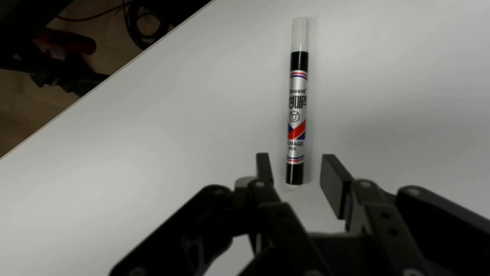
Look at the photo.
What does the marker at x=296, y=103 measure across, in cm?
About 1.6 cm
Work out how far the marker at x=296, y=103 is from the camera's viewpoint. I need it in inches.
About 9.7 in
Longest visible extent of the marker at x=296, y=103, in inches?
About 5.7 in
